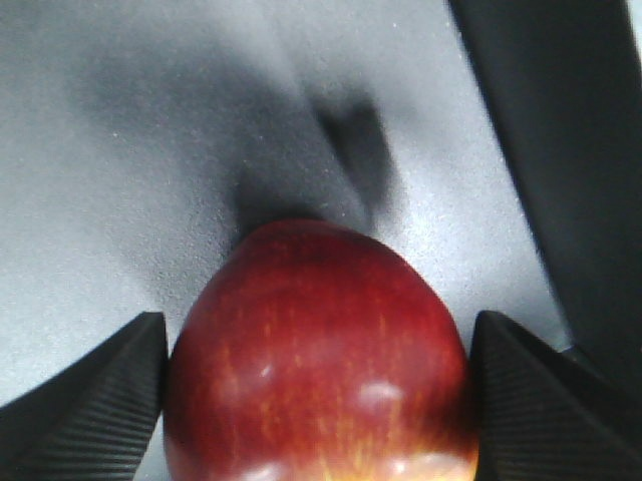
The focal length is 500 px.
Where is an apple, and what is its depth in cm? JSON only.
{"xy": [319, 365], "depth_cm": 8.6}
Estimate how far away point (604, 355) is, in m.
0.179
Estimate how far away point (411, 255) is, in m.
0.167
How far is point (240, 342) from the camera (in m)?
0.089
